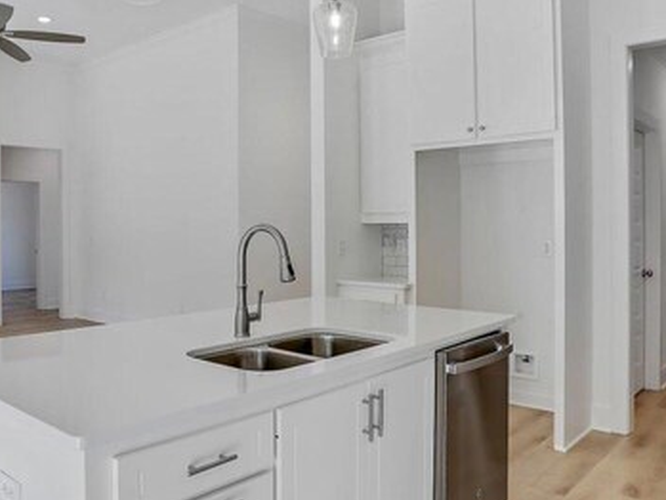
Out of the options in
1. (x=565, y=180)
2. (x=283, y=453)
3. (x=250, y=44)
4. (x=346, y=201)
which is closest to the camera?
(x=283, y=453)

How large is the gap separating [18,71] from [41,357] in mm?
6850

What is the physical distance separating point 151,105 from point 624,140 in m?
4.85

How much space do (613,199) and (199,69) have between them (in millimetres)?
4088

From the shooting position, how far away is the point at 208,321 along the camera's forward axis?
2.52m

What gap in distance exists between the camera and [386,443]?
211 centimetres

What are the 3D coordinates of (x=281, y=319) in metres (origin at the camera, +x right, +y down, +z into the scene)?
(-0.22, 0.28, 2.63)

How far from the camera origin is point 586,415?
4.12 m

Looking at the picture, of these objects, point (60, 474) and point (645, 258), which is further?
point (645, 258)

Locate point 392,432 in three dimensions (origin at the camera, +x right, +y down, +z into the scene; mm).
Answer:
(180, 579, 2138)

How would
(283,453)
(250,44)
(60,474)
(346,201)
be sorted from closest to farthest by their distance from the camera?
(60,474) < (283,453) < (346,201) < (250,44)

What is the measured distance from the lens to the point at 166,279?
6.80 m

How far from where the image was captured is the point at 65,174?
26.3ft

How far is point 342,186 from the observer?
181 inches

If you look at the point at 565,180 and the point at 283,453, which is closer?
the point at 283,453

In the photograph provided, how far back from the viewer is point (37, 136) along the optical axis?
771 centimetres

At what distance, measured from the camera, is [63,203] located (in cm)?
803

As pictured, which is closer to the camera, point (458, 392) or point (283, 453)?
point (283, 453)

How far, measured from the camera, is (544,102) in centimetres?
372

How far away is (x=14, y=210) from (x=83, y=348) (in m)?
10.8

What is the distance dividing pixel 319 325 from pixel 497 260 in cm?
253

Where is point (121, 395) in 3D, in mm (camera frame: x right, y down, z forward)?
(-493, 338, 1472)

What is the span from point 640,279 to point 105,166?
18.7 feet
